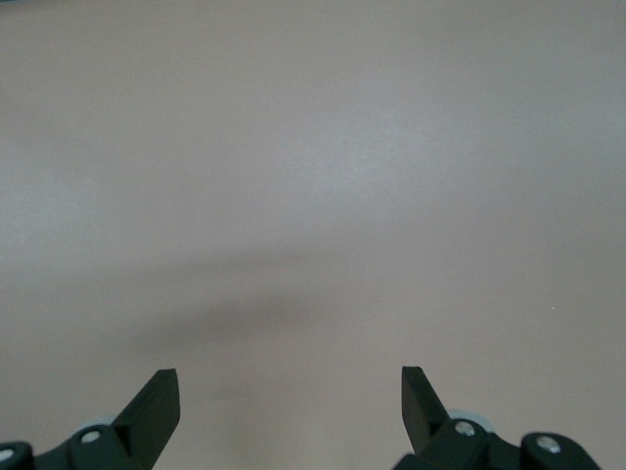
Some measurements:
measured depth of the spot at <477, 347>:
63 centimetres
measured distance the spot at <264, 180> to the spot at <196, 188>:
11 centimetres
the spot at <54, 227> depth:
61 centimetres
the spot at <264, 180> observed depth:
61 centimetres
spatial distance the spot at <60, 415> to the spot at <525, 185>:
87 centimetres
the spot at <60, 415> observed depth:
64 centimetres
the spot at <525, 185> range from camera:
61 centimetres
